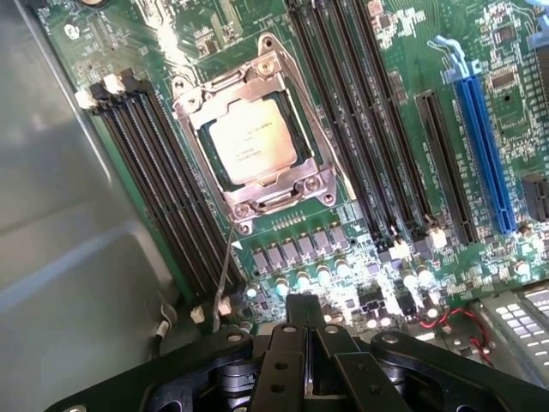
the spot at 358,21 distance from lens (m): 0.171
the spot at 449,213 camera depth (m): 0.196
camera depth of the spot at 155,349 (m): 0.198
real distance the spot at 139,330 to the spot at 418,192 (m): 0.179
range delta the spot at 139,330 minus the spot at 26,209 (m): 0.044
